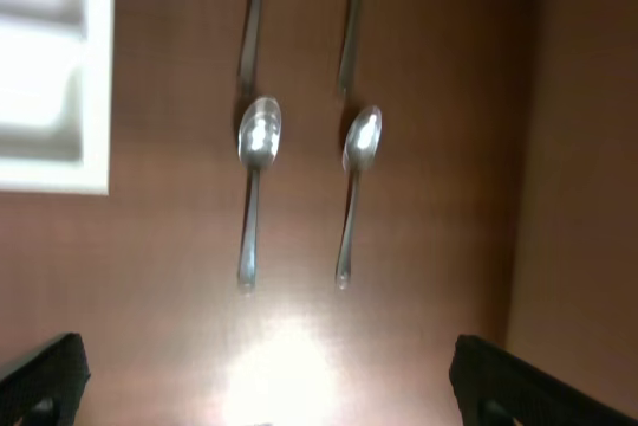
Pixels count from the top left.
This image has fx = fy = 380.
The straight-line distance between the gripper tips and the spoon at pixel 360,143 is 37 centimeters.
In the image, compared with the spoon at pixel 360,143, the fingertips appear lower.
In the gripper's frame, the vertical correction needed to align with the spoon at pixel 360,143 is 4 centimeters down.
